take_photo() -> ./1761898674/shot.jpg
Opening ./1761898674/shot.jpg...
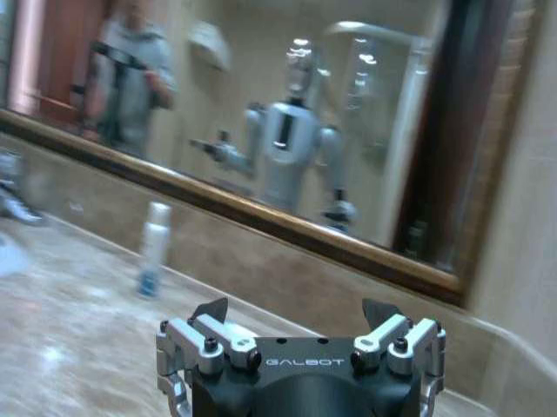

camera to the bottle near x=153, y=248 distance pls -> 0.531 m
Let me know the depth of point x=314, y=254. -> 0.618 m
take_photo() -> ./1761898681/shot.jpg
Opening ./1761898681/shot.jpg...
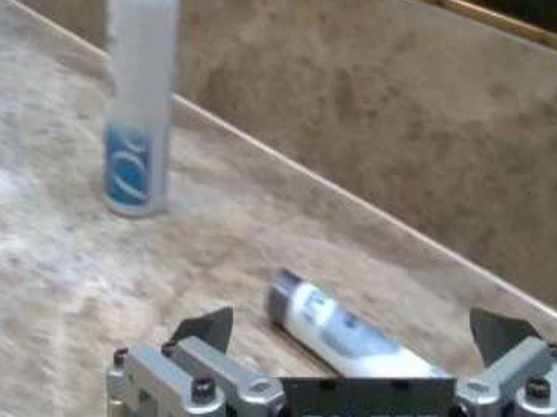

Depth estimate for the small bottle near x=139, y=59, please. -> 0.288 m
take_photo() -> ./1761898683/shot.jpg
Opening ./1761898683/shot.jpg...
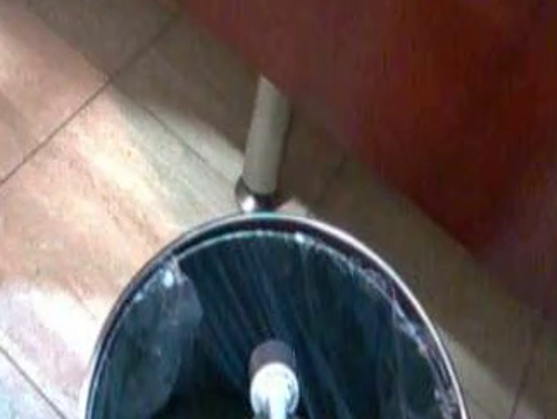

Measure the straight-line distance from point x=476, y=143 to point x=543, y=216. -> 0.068 m
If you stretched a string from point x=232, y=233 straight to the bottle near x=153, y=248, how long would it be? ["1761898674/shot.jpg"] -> 0.179 m
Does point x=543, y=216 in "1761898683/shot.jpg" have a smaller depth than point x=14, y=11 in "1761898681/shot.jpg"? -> Yes
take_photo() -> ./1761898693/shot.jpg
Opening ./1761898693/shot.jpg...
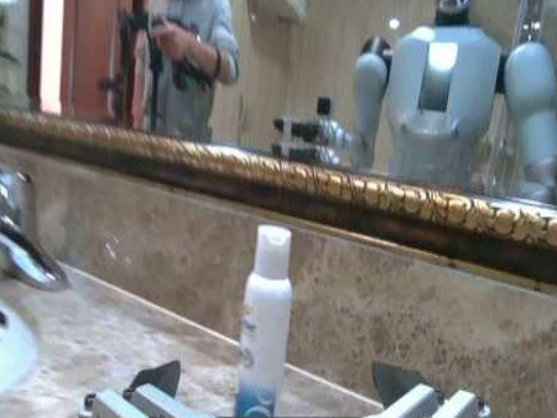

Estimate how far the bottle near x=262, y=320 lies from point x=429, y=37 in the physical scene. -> 1.036 m
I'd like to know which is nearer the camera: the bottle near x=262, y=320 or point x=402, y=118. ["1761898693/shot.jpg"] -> The bottle near x=262, y=320
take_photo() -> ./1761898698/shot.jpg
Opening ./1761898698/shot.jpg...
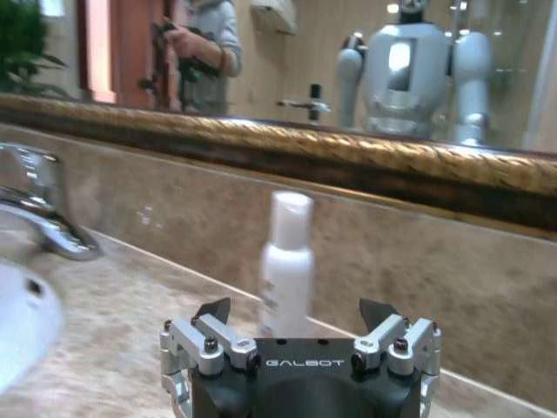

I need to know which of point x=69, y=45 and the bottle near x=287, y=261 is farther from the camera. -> Point x=69, y=45
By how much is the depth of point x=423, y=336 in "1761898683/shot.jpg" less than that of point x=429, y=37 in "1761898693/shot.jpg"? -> 0.801 m
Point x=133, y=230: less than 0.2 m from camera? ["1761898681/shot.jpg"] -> No
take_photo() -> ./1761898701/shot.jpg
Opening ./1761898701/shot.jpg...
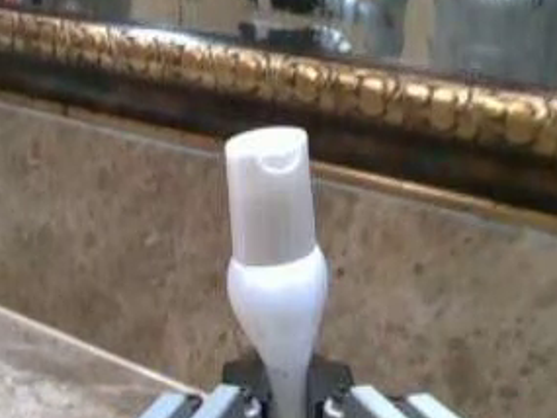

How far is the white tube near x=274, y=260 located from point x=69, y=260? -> 0.300 m
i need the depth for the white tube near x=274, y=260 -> 0.207 m
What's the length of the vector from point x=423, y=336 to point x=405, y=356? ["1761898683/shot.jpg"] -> 0.015 m
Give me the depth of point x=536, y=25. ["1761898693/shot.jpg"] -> 2.136 m
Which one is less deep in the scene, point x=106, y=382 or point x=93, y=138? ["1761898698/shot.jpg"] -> Point x=106, y=382
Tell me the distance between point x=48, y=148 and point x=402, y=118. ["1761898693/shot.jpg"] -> 0.898 m
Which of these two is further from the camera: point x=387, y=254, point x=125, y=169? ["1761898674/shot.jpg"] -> Point x=125, y=169
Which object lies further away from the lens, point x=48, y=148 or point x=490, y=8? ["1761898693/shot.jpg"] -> Point x=490, y=8
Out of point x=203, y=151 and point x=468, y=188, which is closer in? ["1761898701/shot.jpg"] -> Point x=468, y=188
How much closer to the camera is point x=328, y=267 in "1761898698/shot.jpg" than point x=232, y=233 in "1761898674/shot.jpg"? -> 0.309 m
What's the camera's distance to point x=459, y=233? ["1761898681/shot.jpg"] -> 0.348 m
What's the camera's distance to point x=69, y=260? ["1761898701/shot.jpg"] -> 0.465 m
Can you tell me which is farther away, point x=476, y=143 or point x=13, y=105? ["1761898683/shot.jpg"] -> Point x=13, y=105
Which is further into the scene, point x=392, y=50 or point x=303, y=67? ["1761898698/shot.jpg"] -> Point x=303, y=67
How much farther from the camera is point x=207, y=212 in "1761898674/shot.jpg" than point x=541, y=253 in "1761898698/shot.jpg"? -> 0.410 m
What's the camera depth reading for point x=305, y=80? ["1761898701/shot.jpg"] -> 0.370 m
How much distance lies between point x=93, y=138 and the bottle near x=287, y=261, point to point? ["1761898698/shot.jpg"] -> 0.476 m
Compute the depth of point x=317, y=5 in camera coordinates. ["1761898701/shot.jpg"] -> 1.003 m
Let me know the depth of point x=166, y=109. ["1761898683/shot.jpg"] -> 0.794 m
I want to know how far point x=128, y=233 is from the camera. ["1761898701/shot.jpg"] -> 0.444 m
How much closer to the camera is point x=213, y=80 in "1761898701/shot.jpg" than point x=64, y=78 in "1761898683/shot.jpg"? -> 0.391 m
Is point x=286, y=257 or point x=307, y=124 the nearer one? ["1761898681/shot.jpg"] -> Point x=286, y=257
